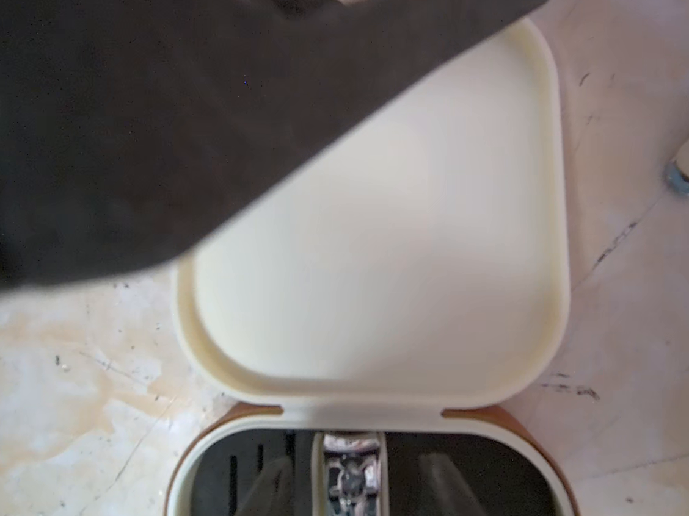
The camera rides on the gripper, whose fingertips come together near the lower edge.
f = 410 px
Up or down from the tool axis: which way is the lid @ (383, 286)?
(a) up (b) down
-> a
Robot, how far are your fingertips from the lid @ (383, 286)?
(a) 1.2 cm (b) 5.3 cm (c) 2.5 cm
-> b
